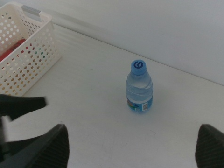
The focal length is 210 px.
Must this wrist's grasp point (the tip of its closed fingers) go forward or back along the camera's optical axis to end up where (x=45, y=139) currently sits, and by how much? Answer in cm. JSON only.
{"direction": "back", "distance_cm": 2.1}

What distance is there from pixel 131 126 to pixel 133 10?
302 millimetres

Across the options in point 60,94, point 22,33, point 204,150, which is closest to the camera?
point 204,150

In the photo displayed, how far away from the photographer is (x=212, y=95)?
56.6 cm

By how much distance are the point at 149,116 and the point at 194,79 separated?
181 millimetres

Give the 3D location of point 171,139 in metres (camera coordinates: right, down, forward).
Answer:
(0.144, 0.135, 0.507)

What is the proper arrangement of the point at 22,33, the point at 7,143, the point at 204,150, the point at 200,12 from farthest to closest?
the point at 22,33
the point at 200,12
the point at 7,143
the point at 204,150

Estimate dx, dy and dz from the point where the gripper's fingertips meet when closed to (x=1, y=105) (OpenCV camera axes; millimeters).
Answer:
(-185, 3, 224)

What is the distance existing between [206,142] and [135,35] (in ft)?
1.811

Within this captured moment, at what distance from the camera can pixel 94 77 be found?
64.9 centimetres

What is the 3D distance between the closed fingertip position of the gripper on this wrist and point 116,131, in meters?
0.428

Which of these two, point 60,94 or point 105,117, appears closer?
point 105,117

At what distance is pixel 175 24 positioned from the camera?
50.9 centimetres

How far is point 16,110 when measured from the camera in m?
0.360

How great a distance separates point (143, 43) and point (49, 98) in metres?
0.321

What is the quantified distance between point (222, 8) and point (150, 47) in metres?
0.246

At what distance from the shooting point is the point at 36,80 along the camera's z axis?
653 mm

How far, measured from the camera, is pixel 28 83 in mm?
626

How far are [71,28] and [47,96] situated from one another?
305 mm

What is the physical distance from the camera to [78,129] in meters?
0.551

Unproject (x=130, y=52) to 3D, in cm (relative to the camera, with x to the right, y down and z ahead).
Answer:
(6.1, -10.2, 69.3)

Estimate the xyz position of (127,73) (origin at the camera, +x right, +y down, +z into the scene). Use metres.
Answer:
(0.048, -0.034, 0.647)

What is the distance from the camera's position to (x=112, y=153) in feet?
1.654

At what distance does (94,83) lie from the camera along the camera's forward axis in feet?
2.082

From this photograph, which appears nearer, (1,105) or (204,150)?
(204,150)

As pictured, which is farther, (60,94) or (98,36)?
(98,36)

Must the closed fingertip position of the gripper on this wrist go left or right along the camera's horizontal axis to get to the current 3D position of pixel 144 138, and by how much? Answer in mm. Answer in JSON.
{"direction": "right", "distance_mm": 68}
